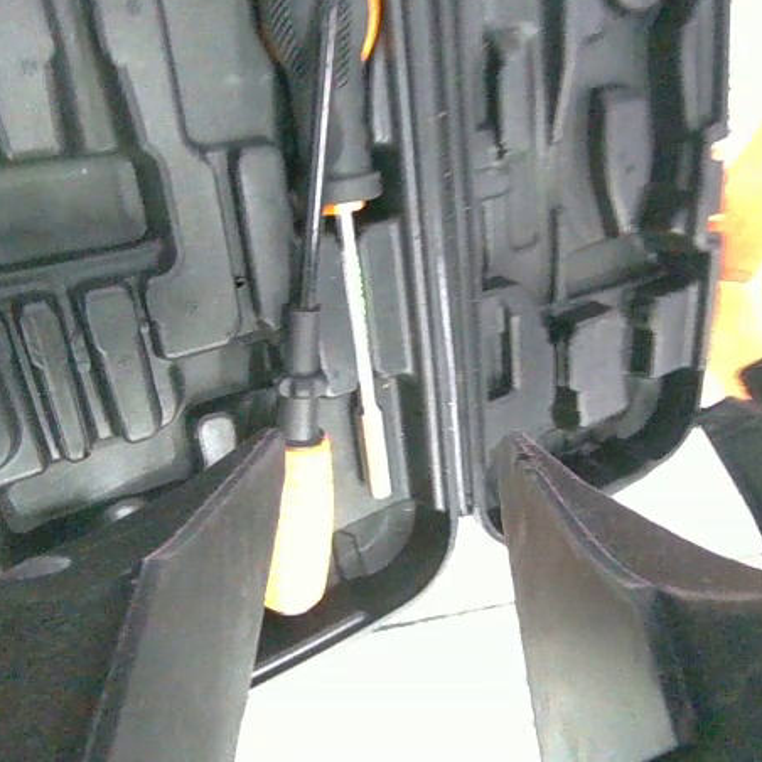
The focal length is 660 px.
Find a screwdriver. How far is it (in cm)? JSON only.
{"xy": [305, 518], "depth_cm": 20.3}
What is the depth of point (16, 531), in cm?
17.8
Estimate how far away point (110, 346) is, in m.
0.17
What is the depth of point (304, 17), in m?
0.17
